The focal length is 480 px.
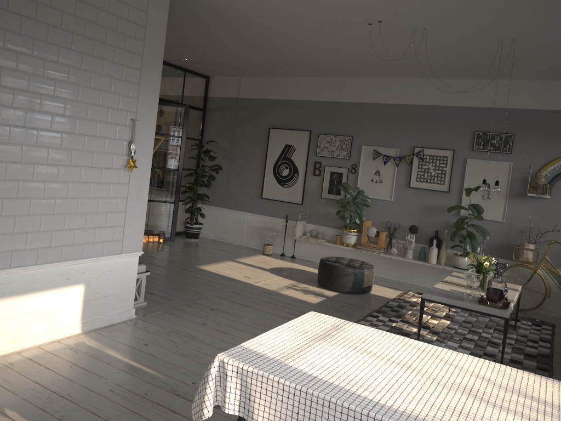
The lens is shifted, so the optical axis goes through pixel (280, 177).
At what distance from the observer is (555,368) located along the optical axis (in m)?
4.30

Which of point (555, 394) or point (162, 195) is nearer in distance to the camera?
point (555, 394)

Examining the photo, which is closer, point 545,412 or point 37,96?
point 545,412

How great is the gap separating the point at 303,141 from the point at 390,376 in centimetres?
643

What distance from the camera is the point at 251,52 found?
6.69 m

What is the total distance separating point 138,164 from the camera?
4.16 meters

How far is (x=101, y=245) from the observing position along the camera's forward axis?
154 inches

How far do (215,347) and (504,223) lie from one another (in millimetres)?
4480

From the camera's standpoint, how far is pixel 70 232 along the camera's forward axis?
3.66 meters

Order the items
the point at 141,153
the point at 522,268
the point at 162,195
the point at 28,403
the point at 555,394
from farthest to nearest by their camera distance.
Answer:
the point at 162,195, the point at 522,268, the point at 141,153, the point at 28,403, the point at 555,394

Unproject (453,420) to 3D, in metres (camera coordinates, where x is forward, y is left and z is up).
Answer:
(1.51, -0.54, -0.76)

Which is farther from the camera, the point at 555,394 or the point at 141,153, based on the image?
the point at 141,153

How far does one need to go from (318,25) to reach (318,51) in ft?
3.67

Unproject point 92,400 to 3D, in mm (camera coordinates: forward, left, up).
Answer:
(2849, 1103, -1314)

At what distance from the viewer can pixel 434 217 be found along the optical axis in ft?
22.9

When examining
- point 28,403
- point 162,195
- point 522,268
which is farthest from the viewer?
point 162,195

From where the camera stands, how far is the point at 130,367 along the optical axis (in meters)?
3.35

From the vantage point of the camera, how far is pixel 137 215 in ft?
13.8

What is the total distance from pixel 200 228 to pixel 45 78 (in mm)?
5458

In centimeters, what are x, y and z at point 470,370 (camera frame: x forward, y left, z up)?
(193, -76, -77)

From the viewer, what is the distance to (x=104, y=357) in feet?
11.3

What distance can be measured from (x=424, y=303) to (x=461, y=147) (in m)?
3.18

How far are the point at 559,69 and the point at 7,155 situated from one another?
5783 millimetres
